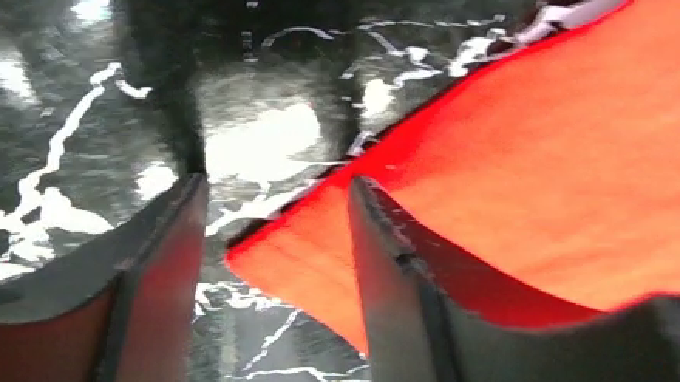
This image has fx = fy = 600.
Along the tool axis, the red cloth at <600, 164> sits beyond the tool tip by 1 cm.
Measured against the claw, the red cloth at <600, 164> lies right.
